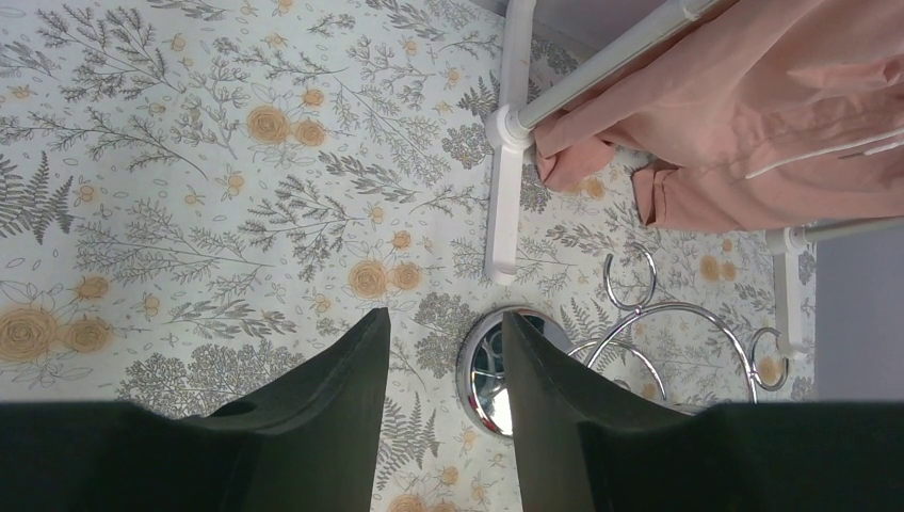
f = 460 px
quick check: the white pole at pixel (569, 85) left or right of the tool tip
Right.
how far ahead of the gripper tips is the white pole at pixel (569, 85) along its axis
It's 328 millimeters.
